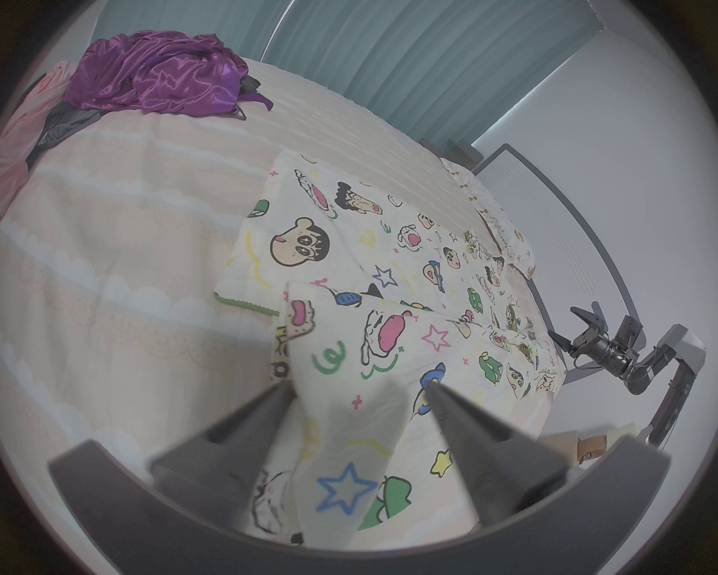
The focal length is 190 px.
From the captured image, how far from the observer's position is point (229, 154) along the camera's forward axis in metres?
0.154

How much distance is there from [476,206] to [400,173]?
0.593 meters

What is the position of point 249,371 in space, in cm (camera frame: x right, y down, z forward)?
(-5.7, 4.4, 9.0)

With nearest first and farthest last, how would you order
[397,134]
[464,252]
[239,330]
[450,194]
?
[239,330] < [464,252] < [450,194] < [397,134]

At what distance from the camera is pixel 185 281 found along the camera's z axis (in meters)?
0.090

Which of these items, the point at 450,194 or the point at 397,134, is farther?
the point at 397,134

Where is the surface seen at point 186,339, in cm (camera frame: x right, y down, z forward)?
(-8.9, 2.7, 7.8)

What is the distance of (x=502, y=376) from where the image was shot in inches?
7.30

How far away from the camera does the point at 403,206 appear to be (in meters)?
0.268

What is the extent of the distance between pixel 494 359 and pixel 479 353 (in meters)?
0.035

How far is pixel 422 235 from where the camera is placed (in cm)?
26.9

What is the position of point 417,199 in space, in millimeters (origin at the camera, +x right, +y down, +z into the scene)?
(121, -178, 361)

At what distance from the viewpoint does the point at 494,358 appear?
7.67 inches

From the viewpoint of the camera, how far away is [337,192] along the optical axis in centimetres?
20.5

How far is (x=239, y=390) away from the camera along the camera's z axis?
0.270ft

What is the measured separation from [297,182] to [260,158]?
61mm

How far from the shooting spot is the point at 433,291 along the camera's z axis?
0.702 ft

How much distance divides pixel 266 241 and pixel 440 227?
29.5cm

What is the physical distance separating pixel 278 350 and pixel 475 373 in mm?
182

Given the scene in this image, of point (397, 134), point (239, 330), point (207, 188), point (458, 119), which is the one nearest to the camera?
point (239, 330)

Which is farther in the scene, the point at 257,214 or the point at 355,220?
the point at 355,220

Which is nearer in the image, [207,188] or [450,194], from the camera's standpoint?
[207,188]

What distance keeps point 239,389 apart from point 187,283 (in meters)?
0.067
